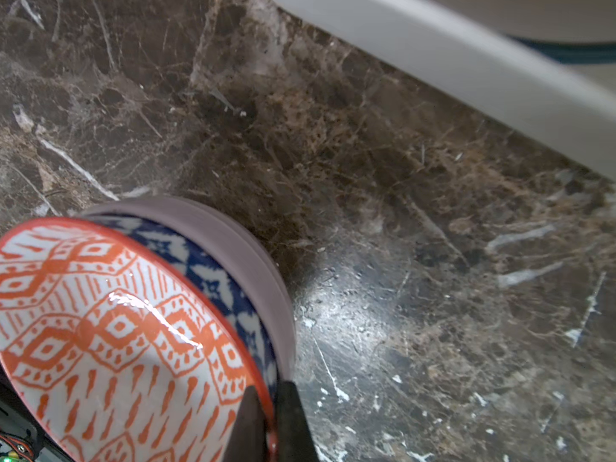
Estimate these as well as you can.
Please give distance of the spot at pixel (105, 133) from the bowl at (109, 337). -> 4.2 in
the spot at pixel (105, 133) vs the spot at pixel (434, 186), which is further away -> The spot at pixel (105, 133)
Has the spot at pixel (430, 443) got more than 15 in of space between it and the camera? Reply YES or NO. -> NO
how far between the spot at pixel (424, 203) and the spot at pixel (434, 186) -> 0.3 in
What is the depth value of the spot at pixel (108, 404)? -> 5.0 in
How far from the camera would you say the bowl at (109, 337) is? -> 5.2 in
